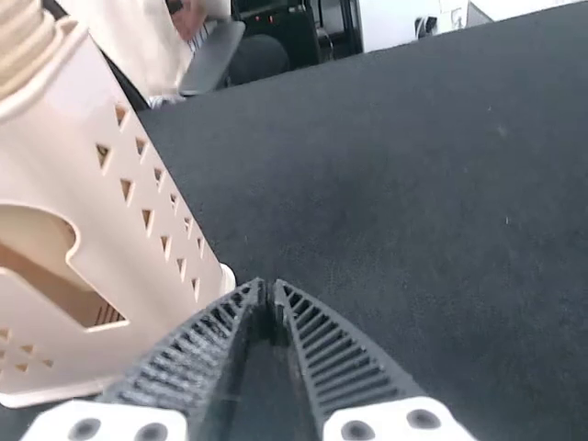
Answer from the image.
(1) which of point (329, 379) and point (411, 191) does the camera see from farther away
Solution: Point (411, 191).
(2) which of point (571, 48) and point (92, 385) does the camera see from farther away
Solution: Point (571, 48).
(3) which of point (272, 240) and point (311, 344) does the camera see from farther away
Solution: Point (272, 240).
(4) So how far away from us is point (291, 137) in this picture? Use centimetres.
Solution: 34.0 cm.
